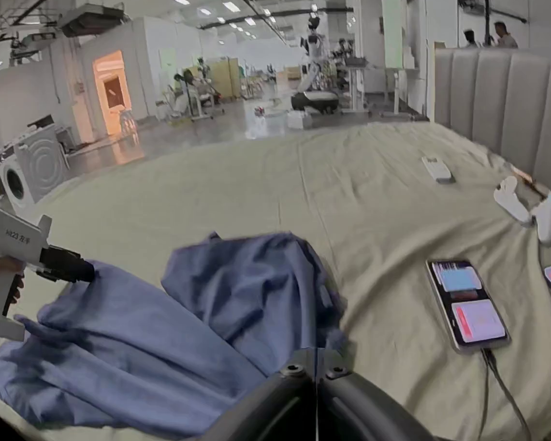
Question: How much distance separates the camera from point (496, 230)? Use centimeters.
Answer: 37.1 cm

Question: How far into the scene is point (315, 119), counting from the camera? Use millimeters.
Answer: 3626 mm

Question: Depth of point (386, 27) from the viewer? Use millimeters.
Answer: 3439 mm

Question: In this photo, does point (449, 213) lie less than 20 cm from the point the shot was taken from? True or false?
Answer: false

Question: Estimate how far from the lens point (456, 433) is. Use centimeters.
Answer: 15.3 cm

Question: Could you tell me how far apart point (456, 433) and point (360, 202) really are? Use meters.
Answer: 0.434 m

